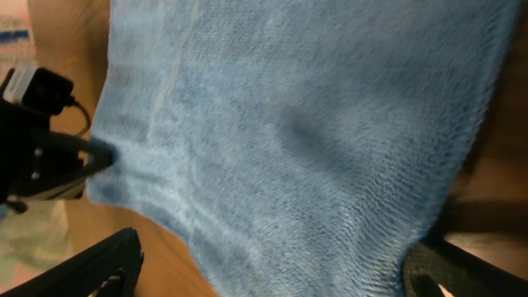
**Tell me the distance between the camera and the blue cloth near (x=290, y=110).
A: 77 millimetres B: 118 millimetres**
B: 118 millimetres

**To get the tool pointing straight at the blue cloth near (x=290, y=110), which way do I go and by how much?
A: 13 millimetres to the right, 37 millimetres down B: 13 millimetres to the right, 37 millimetres up**
B: 13 millimetres to the right, 37 millimetres up

